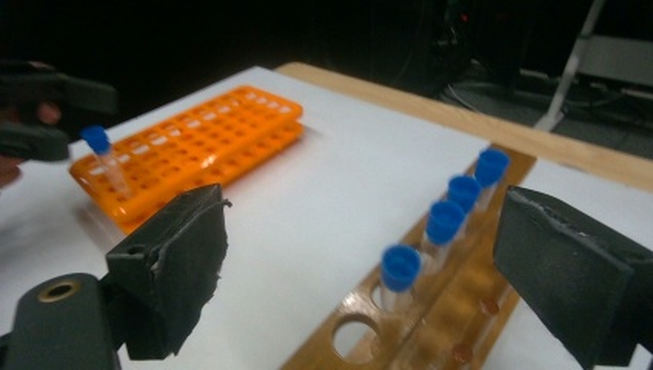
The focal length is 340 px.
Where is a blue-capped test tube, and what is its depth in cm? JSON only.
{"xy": [399, 259], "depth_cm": 14.3}
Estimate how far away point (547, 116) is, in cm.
153.8
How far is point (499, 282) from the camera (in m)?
0.189
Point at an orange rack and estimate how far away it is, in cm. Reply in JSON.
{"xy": [200, 148], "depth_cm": 36.1}
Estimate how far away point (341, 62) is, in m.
1.650
